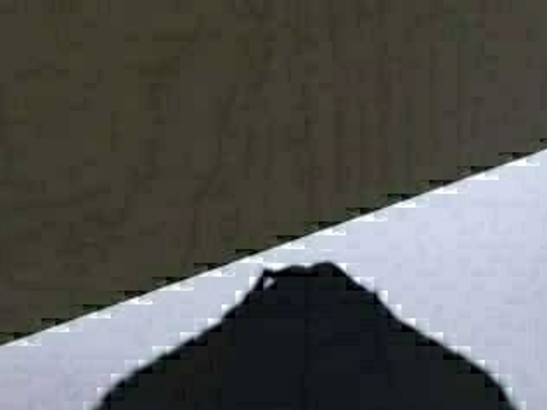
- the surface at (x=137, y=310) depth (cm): 71.8
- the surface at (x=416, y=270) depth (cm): 73.4
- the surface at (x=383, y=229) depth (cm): 76.0
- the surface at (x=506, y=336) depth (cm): 69.5
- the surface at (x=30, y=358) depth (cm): 69.2
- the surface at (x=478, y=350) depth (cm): 68.7
